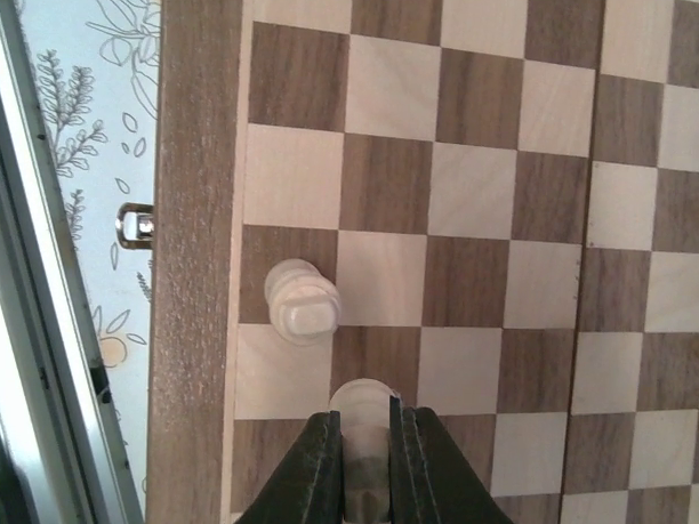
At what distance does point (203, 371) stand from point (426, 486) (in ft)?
0.350

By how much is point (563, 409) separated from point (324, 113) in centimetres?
13.4

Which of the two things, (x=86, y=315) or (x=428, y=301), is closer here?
(x=428, y=301)

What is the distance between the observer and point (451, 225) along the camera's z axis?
16.3cm

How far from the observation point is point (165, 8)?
0.144 meters

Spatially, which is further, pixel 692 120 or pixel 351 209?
pixel 692 120

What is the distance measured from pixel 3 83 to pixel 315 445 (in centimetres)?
16.4

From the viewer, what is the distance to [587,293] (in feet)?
0.571

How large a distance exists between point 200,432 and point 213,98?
0.102m

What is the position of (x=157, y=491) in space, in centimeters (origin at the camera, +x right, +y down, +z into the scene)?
(-5.9, 7.1, 15.2)

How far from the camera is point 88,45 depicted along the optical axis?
0.533 feet

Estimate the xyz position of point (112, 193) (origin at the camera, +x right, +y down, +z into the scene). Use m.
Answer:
(-0.080, -0.023, 0.167)

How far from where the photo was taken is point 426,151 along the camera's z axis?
160 mm

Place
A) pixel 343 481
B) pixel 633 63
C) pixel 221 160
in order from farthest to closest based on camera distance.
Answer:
pixel 633 63
pixel 221 160
pixel 343 481

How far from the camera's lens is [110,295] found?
0.169 m

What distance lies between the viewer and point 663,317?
181 mm

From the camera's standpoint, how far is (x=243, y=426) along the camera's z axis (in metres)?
0.156

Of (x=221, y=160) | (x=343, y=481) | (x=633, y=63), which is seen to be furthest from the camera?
(x=633, y=63)

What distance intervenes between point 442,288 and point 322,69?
8.0 cm

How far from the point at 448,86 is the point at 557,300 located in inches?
3.30

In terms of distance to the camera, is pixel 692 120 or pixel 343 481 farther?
pixel 692 120

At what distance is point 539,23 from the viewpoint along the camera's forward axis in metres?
0.164

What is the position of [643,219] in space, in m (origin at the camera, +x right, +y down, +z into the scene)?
(0.109, -0.016, 0.176)
